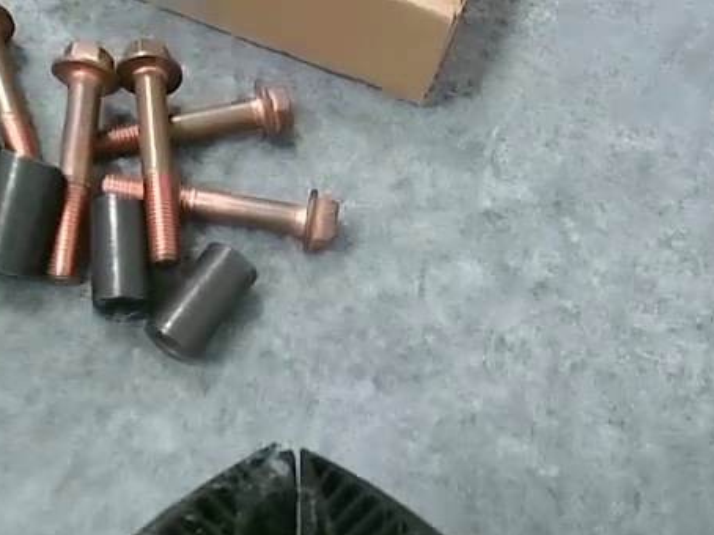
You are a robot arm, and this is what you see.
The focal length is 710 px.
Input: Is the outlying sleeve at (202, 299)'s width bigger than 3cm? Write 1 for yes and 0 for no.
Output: 0
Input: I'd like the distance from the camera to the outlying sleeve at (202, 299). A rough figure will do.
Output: 0.20m
